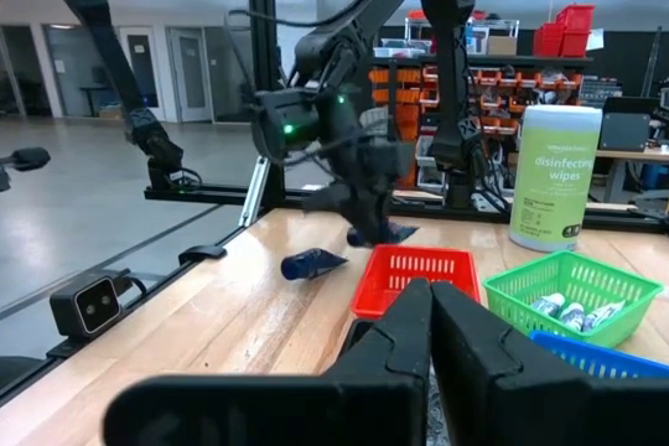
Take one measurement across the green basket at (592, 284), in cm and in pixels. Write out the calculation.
Physical size ≈ 16.0 cm
Edges: (484, 282), (647, 309)
Apparent size = √((647 − 484)² + (309 − 282)²) = 165 px
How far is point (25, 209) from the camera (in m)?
3.338
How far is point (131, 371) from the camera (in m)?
0.349
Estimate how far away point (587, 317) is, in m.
0.407
